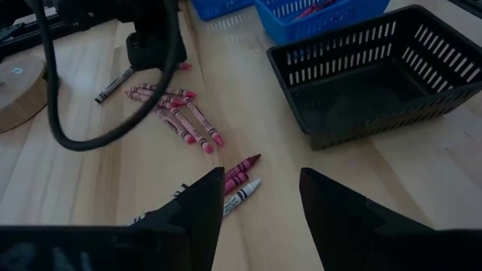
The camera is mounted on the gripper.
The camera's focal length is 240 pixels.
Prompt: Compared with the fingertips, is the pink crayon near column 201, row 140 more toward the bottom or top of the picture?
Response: Top

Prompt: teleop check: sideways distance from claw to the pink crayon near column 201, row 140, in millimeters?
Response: Left: 54 millimeters

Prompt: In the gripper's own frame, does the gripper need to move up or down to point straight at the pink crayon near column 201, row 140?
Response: Down

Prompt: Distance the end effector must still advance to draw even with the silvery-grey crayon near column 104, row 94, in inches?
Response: Approximately 9.6 inches

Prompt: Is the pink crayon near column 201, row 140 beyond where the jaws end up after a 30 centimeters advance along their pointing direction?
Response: No

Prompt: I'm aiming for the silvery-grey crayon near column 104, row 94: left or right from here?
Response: Left

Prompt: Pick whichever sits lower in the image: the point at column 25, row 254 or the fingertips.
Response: The point at column 25, row 254

